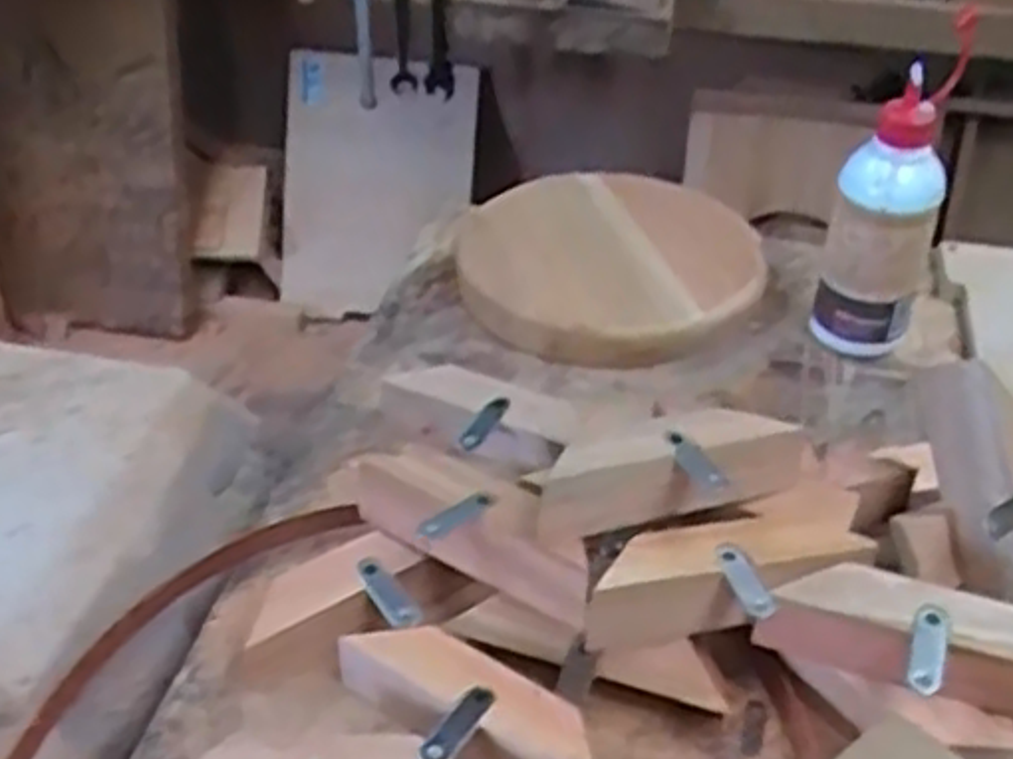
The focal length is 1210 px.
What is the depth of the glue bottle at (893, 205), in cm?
85.8
